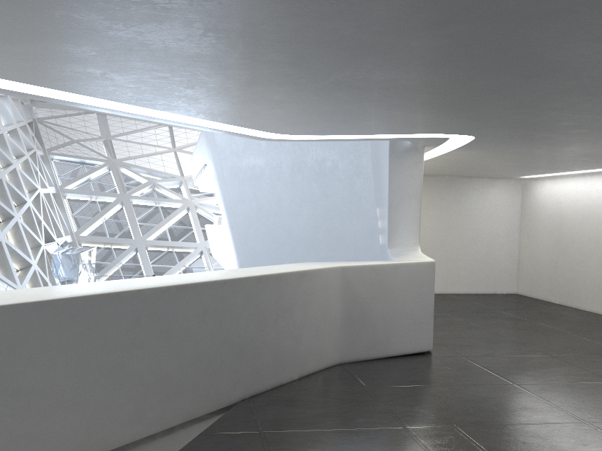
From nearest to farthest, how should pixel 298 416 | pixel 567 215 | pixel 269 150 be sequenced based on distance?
pixel 298 416, pixel 567 215, pixel 269 150

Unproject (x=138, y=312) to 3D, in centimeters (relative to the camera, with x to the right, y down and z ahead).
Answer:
(-178, 96, 680)

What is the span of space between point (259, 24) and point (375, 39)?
960mm

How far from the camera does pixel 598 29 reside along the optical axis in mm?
4648

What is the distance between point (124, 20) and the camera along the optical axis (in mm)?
4308

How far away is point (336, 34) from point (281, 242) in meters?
15.1

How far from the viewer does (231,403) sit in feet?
27.0

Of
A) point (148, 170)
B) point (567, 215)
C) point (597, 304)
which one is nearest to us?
point (597, 304)

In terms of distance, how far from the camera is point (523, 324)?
15.1 metres

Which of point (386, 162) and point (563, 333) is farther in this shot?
point (563, 333)

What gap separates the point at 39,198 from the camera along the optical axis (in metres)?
41.9

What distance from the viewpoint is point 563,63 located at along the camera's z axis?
562 cm

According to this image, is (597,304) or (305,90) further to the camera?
(597,304)

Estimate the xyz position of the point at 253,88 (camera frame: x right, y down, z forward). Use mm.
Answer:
(-490, -1409, 6483)

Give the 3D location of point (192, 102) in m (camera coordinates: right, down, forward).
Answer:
(-1.24, -1.40, 7.17)

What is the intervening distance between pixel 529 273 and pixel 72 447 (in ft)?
57.2

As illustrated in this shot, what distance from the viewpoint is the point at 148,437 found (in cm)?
719

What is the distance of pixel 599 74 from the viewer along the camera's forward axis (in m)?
6.00

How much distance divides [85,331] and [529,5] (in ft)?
16.0

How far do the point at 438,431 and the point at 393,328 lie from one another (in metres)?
3.85

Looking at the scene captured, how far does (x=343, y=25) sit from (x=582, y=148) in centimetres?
869

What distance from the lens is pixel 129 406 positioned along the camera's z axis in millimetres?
6737

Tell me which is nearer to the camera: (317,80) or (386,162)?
(317,80)
